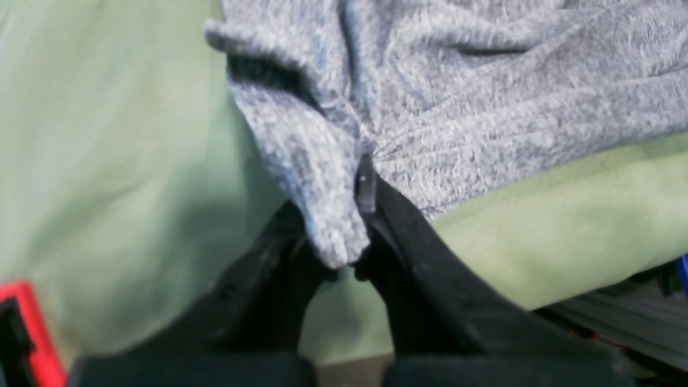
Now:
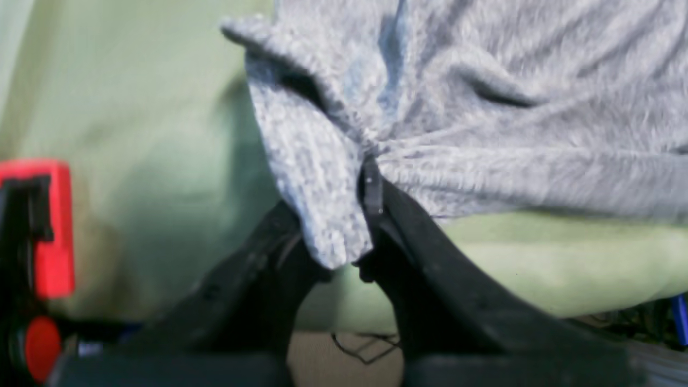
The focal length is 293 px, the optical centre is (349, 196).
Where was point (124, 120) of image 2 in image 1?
[67, 231]
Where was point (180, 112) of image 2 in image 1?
[114, 211]
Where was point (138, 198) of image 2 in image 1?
[97, 299]
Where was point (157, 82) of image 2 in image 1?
[86, 188]
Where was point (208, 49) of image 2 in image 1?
[125, 143]
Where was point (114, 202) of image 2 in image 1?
[78, 308]
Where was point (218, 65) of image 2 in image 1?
[138, 156]
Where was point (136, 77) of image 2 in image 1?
[66, 188]
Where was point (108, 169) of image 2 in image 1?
[65, 279]
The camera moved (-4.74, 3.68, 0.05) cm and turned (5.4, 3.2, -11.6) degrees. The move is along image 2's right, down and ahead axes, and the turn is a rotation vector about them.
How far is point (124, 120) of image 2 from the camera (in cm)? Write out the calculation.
In image 1: (67, 231)
Lens distortion: small
Without the rotation = (67, 231) rotated by (-5.4, -3.2, 11.6) degrees = (27, 199)
Parallax in x = 27 - 124 = -97 px
Pixels from centre = 27 - 349 = -322 px
Depth = (focal length * move right - pixels from centre * move ahead) / parallax = (293 * (-4.74) - (-322) * 0.05) / (-97) = (-1388.82 - (-16.1)) / (-97) = -1372.72 / (-97) = 14.2 cm
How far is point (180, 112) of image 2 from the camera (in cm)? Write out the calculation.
In image 1: (114, 211)
Lens distortion: small
Without the rotation = (114, 211) rotated by (-5.4, -3.2, 11.6) degrees = (85, 188)
Parallax in x = 85 - 180 = -95 px
Pixels from centre = 85 - 349 = -264 px
Depth = (focal length * move right - pixels from centre * move ahead) / parallax = (293 * (-4.74) - (-264) * 0.05) / (-95) = (-1388.82 - (-13.2)) / (-95) = -1375.62 / (-95) = 14.5 cm
